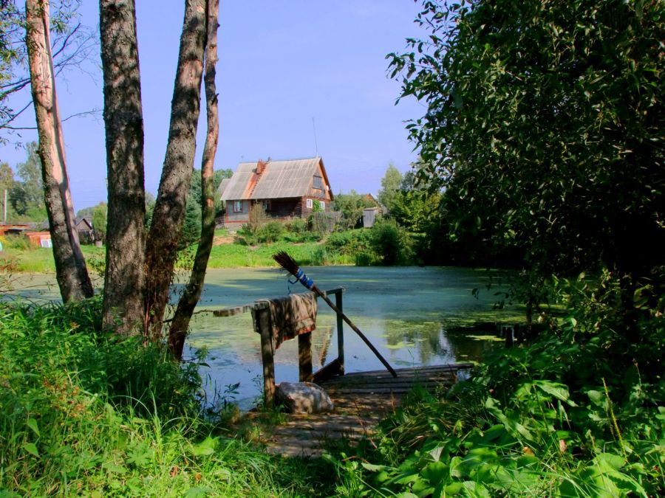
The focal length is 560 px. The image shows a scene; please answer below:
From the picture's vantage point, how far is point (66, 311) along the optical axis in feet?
14.1

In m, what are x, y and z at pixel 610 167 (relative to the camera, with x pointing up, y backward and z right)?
(0.46, -3.14, 1.57)

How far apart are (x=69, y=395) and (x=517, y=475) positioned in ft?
7.03

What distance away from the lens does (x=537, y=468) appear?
2.02 m

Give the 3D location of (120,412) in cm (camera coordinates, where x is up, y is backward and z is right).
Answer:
(-86, -293, -112)

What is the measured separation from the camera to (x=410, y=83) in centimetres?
361

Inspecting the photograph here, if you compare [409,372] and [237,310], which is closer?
[237,310]

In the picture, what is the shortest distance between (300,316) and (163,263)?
184 cm

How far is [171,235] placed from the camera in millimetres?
4629

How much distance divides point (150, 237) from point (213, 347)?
4.40m

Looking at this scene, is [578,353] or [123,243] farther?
[123,243]

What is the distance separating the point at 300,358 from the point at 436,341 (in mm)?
3546

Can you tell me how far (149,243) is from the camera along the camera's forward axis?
459cm

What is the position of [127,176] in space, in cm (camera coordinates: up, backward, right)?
(54, -418, -154)

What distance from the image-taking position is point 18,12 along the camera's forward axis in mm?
6016

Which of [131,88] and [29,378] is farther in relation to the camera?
[131,88]

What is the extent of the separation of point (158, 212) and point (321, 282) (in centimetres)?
1257

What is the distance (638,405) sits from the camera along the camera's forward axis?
2223 mm

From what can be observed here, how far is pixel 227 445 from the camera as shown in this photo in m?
3.10

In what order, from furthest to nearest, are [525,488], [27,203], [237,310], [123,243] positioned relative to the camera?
[27,203]
[237,310]
[123,243]
[525,488]

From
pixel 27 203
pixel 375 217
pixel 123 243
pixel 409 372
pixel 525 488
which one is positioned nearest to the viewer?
pixel 525 488

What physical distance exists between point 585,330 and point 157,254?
3237 millimetres

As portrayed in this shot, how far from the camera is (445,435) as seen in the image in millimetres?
2445
